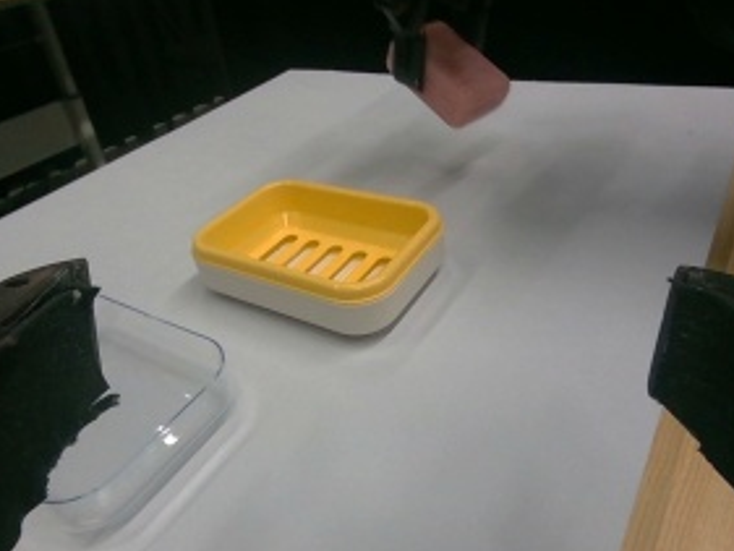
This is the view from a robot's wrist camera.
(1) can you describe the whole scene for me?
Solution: a yellow and white soap dish sits on a white surface, with a clear plastic container to its lower left. a dark gripper holds a pink block that looks like soap above the far side of the surface, and two dark gripper fingers show at the left and right edges. there's some light wood at the right and the background is mostly dark.
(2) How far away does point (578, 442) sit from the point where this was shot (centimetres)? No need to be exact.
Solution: 23
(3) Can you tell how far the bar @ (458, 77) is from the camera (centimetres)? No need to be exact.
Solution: 38
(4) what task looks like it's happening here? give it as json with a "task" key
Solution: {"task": "putting a bar of soap into a soap dish"}
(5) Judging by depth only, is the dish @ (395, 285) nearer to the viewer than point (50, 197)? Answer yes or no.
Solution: yes
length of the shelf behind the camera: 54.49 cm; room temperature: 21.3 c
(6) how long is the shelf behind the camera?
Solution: the shelf behind the camera is 54.49 cm long.
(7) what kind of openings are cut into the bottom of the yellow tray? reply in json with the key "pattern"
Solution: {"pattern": "a row of parallel elongated slots"}
